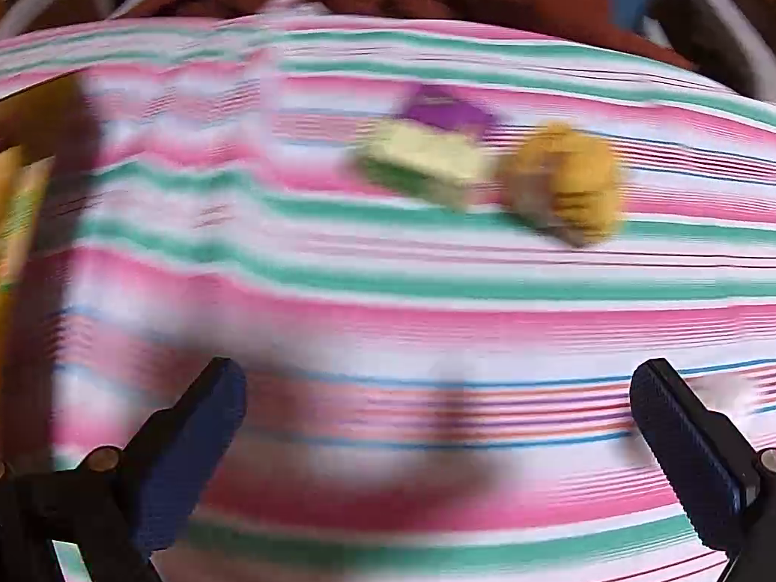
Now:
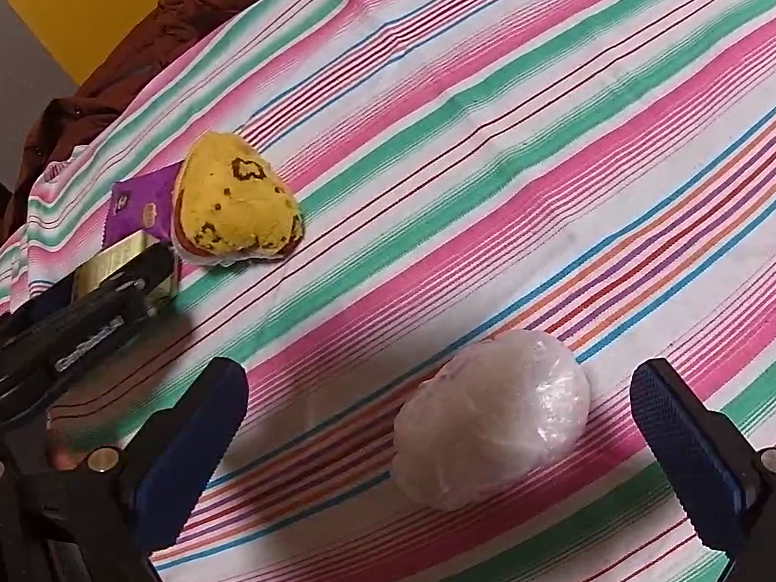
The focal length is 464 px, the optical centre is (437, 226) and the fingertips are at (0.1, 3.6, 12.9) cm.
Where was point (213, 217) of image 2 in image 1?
[596, 192]
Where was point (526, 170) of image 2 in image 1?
[737, 297]
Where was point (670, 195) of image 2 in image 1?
out of view
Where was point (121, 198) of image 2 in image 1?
[435, 98]
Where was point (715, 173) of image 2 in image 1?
out of view
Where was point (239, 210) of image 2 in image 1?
[606, 200]
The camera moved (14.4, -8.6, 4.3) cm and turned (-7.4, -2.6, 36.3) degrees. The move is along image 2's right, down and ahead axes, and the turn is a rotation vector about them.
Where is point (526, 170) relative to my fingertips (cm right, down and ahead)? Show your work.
In image 1: (737, 297)
Lens distortion: too large to triangulate
Estimated depth ≈ 19.2 cm
Right of the camera = (x − centre x) × depth / focal length = (526 − 437) × 19.2 / 464 = 3.7 cm
Down from the camera = (y − centre y) × depth / focal length = (170 − 226) × 19.2 / 464 = -2.3 cm
Offset = (right, down, depth) − fingertips = (3.7, -2.3, 19.2) − (0.1, 3.6, 12.9) = (3.6, -5.9, 6.3) cm
Between the fingers? no
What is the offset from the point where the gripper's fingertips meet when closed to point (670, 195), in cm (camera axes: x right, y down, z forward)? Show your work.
In image 1: out of view, so can't triangulate
Estimated depth ≈ 16.8 cm
Right of the camera ≈ 9.3 cm
Down from the camera ≈ -1.3 cm
Offset = (right, down, depth) − fingertips = (9.3, -1.3, 16.8) − (0.1, 3.6, 12.9) = (9.2, -4.9, 3.9) cm
Between the fingers? no
